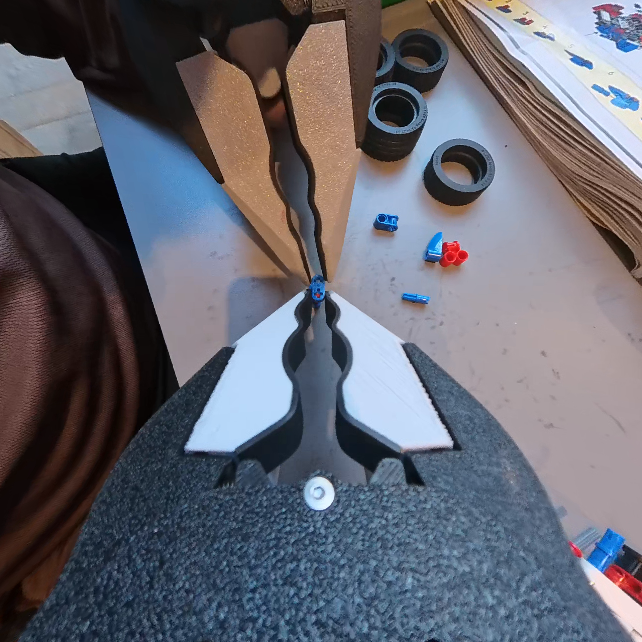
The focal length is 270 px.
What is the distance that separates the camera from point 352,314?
114 mm

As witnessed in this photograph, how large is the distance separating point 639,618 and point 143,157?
33.8cm

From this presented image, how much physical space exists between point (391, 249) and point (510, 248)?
81 millimetres

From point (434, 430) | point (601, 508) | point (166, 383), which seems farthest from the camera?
point (166, 383)

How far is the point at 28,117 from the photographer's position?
942mm

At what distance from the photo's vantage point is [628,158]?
0.16m

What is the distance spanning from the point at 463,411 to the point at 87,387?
0.737 feet

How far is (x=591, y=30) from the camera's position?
0.19 meters

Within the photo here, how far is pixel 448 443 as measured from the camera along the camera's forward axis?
0.07m

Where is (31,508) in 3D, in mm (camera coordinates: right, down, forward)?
(-175, 113, 163)

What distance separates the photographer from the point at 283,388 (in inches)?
3.11

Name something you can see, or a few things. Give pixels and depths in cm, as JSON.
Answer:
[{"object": "blue pin", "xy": [415, 298], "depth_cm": 16.8}, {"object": "blue connector", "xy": [385, 222], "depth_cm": 17.4}, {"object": "open instruction booklet", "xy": [555, 69], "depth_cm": 18.0}]

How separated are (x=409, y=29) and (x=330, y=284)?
0.20 m

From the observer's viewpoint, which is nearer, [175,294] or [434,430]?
[434,430]

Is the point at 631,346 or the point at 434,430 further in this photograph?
the point at 631,346

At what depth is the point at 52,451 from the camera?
0.16 metres

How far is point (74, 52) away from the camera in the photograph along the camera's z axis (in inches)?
7.01

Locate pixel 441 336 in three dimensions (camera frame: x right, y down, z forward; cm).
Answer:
(7.6, 1.0, 16.8)
